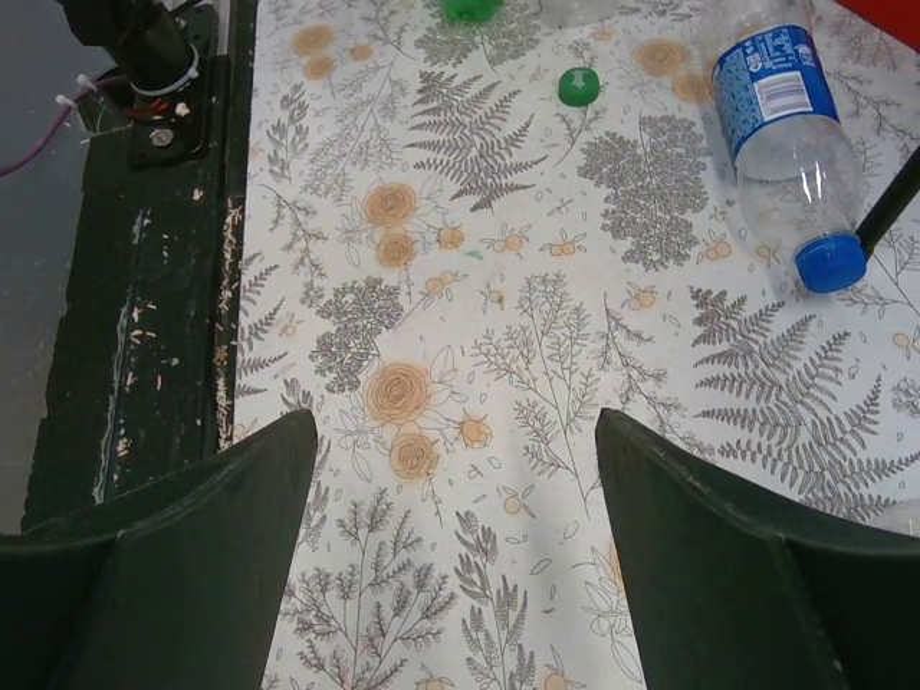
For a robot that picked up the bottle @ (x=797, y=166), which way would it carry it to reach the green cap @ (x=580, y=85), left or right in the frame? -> left
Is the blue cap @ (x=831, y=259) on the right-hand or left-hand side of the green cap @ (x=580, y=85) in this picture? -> right
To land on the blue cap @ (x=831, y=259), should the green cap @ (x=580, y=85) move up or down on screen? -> down
